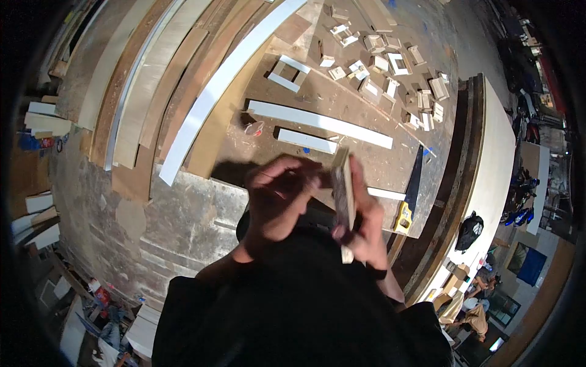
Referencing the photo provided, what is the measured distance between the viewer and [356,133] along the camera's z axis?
2.108 feet

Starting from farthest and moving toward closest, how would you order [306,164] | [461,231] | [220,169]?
1. [461,231]
2. [220,169]
3. [306,164]

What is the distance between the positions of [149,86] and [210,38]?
10.89 inches

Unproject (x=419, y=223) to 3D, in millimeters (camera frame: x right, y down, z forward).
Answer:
(596, 198, 761)

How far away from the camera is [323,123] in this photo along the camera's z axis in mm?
618

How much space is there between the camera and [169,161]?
52.0 cm

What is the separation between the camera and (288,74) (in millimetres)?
572

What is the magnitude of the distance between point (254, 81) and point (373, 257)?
601mm

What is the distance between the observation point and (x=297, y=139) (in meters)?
0.605

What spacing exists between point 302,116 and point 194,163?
0.398 m

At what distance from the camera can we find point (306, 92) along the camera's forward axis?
1.933 ft

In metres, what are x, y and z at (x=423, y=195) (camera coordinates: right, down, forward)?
(0.589, 0.059, 0.734)

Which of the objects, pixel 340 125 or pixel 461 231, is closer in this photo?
pixel 340 125

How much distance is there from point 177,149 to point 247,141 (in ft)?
0.784

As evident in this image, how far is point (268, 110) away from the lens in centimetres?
57.9

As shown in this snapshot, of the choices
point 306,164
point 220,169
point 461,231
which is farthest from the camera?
point 461,231

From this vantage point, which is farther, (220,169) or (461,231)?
(461,231)

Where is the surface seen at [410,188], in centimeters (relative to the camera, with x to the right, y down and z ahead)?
(48.9, 2.4, 71.2)

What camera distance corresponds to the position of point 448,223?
99.1 cm

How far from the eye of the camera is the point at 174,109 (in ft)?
1.681

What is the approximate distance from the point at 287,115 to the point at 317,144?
0.139 meters

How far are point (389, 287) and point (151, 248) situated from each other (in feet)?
5.453

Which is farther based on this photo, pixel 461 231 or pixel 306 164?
pixel 461 231
